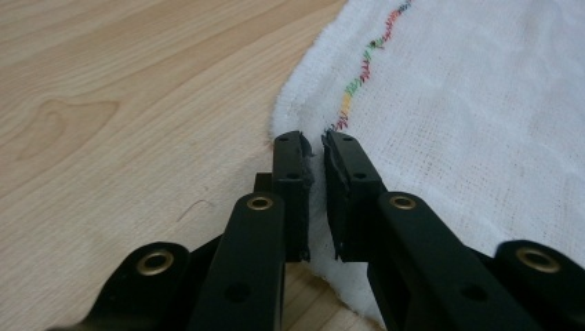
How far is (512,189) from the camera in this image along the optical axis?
0.400 ft

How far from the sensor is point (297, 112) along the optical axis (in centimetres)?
11.1

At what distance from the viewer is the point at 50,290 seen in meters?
0.090

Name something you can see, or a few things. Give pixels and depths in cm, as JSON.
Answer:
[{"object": "cloth", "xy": [469, 123], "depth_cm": 13.4}, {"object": "coloured stitching", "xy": [362, 79], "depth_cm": 13.7}]

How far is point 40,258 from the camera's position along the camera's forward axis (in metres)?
0.093

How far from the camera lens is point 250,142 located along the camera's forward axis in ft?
0.387

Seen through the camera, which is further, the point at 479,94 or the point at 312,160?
the point at 479,94

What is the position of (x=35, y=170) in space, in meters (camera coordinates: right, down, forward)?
(-0.091, 0.002, 0.104)

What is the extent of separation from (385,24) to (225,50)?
0.275 ft

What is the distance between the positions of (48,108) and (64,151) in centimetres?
2.1

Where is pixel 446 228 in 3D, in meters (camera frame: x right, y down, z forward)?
(0.034, 0.014, 0.066)

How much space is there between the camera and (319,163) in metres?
0.102

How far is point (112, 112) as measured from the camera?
11.7cm

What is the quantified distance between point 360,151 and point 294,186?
0.026 meters

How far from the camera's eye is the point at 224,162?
113 millimetres

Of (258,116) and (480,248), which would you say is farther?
(258,116)

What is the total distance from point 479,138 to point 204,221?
0.120m

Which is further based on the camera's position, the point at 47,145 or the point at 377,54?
the point at 377,54
